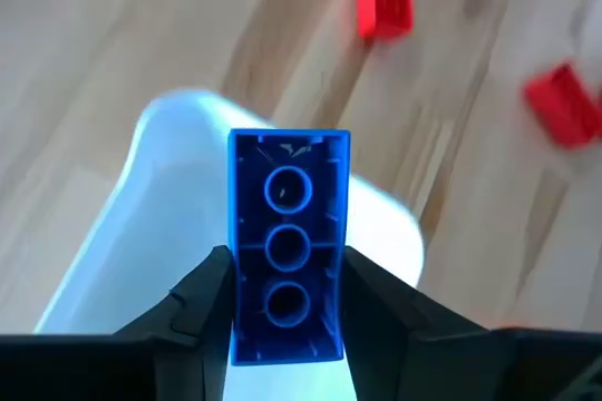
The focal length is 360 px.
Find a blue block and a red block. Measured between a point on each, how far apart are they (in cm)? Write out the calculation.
Blue block: pixel (289, 163), depth ≈ 10.2 cm
Red block: pixel (386, 21), depth ≈ 24.7 cm
Gap in the image plane ≈ 14.1 cm
Depth gap = 24.7 - 10.2 = 14.5 cm
Straight-line distance = √(gap in the image plane² + depth gap²) = √(14.1² + 14.5²) = 20.2 cm
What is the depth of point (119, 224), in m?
0.207
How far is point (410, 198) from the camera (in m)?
0.263
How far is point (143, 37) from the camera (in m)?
0.221
